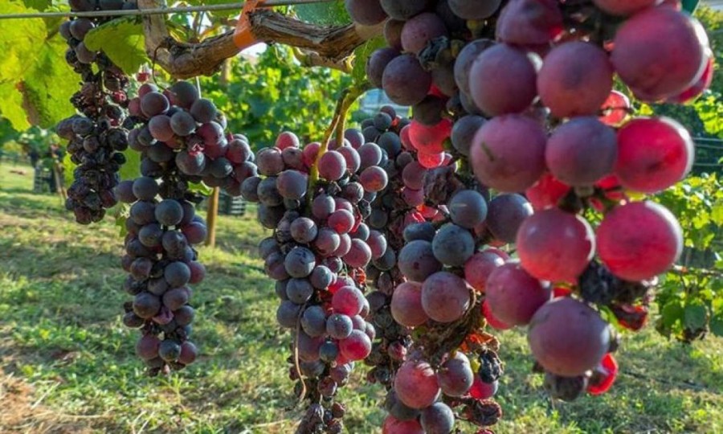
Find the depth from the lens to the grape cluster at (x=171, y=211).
0.723 m

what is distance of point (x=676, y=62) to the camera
0.392 m

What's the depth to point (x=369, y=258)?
0.681 m

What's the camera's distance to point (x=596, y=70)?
0.397 m

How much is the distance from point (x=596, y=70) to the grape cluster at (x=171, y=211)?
0.406 m

